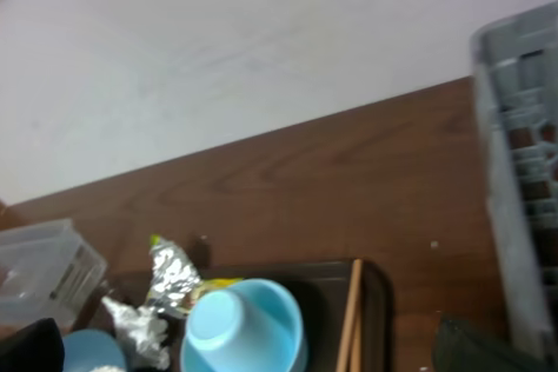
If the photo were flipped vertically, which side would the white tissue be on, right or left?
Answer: left
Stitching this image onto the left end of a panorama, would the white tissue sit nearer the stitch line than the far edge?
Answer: no
